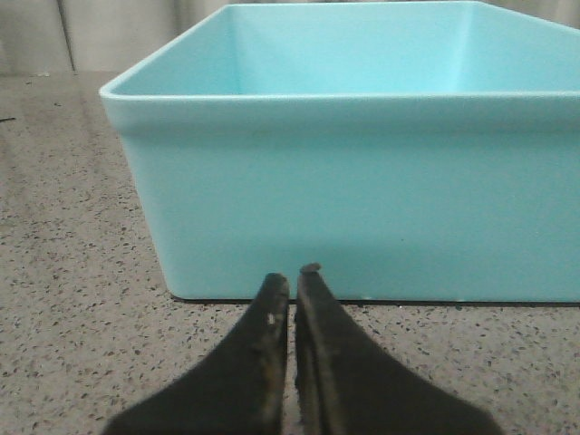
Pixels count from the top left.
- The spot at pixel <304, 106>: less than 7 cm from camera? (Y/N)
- N
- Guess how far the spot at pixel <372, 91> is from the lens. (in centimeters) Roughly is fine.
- 46 cm
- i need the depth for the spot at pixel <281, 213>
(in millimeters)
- 181 mm
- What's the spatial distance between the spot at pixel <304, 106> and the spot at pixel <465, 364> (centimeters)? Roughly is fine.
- 12 cm
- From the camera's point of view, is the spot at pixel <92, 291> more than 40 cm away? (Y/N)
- N
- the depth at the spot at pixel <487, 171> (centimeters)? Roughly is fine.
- 17 cm
